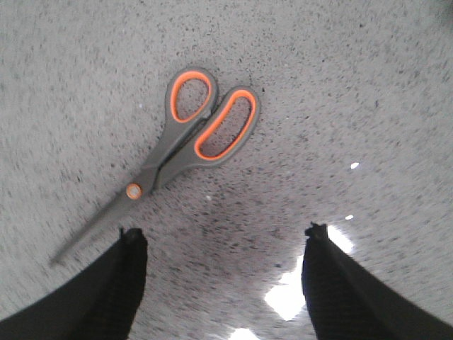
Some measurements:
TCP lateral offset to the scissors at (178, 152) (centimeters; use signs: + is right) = -3.4
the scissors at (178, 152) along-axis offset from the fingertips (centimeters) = 15.3
